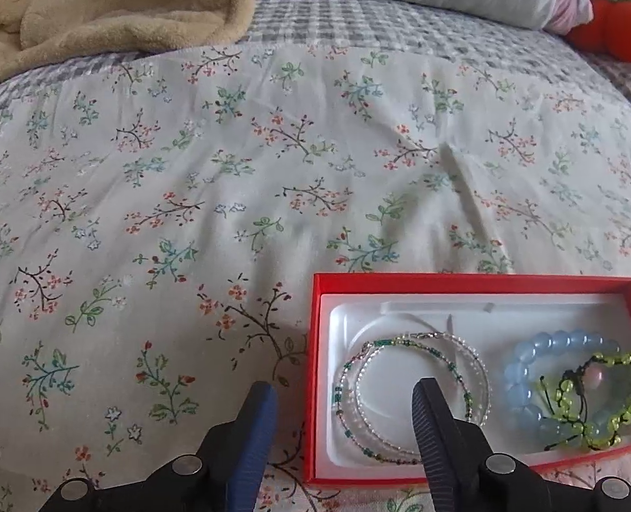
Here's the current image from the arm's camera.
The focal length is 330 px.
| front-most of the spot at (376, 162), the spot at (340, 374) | the spot at (340, 374) |
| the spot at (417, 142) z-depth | 34 cm |
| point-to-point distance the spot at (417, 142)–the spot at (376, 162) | 5 cm |
